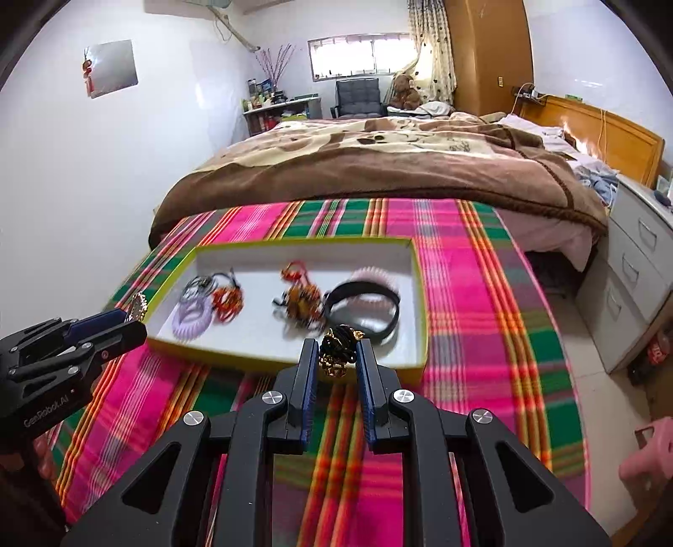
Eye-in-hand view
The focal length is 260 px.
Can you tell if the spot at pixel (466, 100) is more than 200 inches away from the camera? no
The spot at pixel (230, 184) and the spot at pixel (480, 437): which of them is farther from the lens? the spot at pixel (230, 184)
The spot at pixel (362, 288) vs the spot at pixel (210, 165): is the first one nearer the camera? yes
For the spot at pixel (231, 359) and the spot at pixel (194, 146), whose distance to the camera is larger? the spot at pixel (194, 146)
